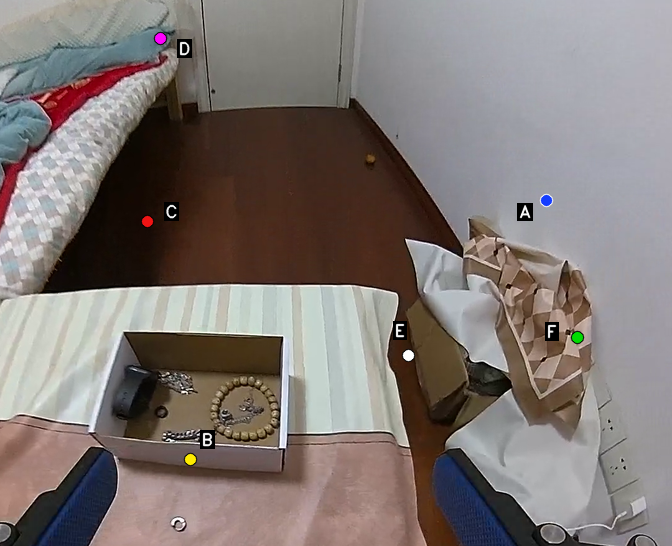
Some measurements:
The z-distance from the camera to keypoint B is 30.8 cm.
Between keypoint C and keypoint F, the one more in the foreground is keypoint F.
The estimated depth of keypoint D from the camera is 153.9 cm.
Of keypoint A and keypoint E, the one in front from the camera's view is keypoint A.
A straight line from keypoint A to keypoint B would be 90.9 cm long.
